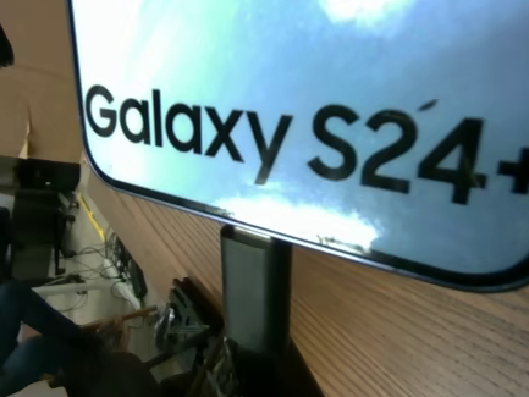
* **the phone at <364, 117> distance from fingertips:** 7 centimeters
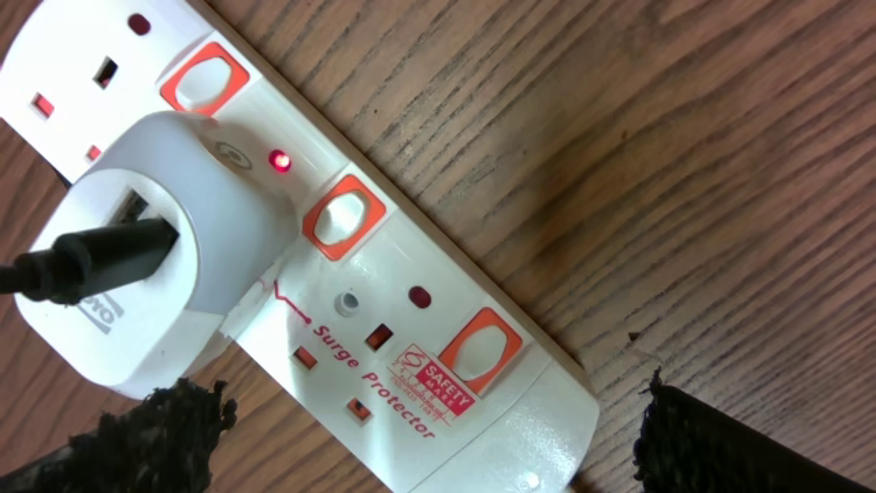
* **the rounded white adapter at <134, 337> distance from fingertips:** 7 centimeters
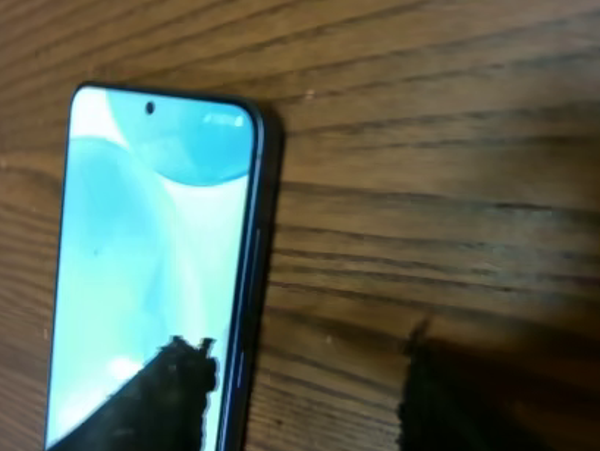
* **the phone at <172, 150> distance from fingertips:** 6 centimeters
